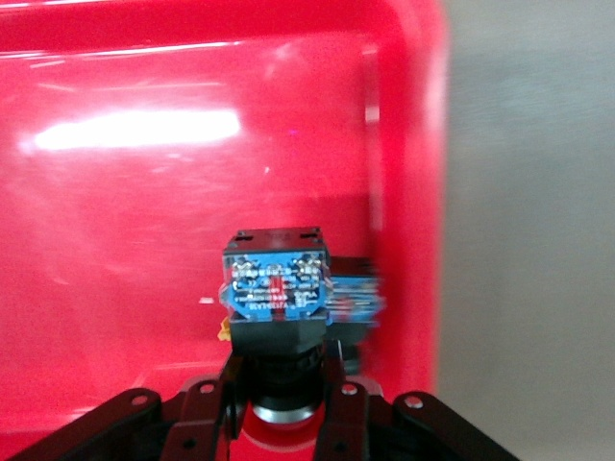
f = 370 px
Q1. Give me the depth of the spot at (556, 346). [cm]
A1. approximately 22.5 centimeters

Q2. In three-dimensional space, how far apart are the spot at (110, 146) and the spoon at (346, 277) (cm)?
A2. There isn't a spoon in this view.

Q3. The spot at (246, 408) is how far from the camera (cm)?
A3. approximately 14.3 centimeters

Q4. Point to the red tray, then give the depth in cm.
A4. (145, 193), 19.3 centimeters

